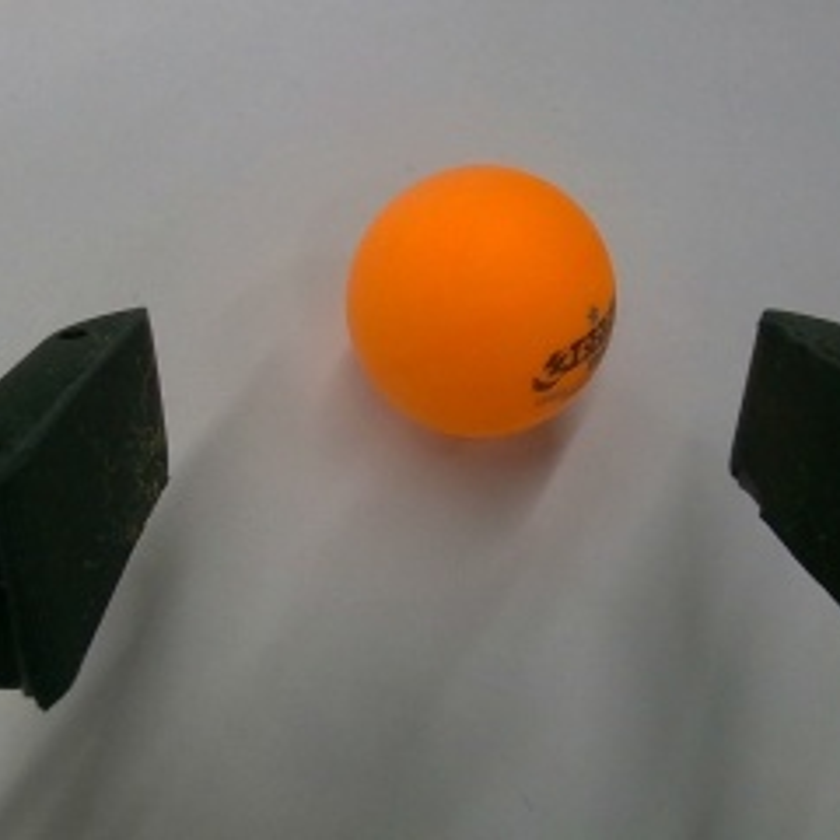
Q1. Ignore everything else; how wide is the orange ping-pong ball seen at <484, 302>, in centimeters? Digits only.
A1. 3.7

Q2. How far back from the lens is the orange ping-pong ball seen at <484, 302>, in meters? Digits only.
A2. 0.097

